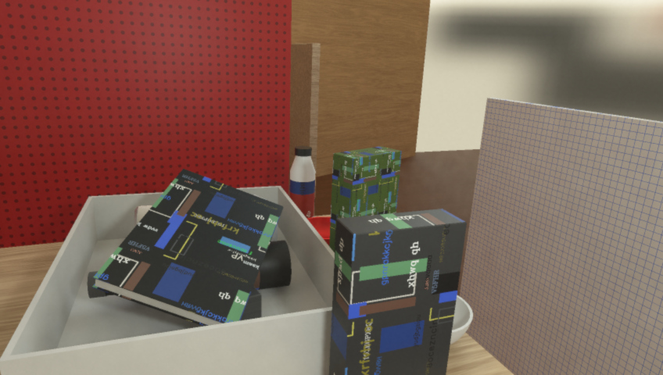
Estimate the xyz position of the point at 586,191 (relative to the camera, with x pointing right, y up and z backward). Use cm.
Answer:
(43.0, -0.6, -74.9)

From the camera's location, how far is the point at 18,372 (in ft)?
1.080

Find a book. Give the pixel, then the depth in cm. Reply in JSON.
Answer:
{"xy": [194, 251], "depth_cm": 48.9}

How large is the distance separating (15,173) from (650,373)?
3.948ft

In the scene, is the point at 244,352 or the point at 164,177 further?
the point at 164,177

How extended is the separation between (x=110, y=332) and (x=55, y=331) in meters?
0.051

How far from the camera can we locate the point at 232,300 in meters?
0.456

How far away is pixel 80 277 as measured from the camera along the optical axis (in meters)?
0.572

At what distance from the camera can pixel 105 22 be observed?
35.57 inches

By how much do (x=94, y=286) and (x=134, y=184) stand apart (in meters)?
0.632

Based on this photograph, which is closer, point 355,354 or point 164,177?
point 355,354

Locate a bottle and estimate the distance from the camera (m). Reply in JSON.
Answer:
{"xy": [302, 181], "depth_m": 0.777}

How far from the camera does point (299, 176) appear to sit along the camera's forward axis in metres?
0.774

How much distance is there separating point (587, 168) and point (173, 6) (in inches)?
34.06

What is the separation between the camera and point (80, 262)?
0.577 metres

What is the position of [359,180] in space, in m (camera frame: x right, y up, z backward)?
(0.035, 0.008, -0.560)

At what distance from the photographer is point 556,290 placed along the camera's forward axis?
2.692ft

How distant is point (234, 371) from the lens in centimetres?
39.0

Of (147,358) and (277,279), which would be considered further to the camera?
(277,279)
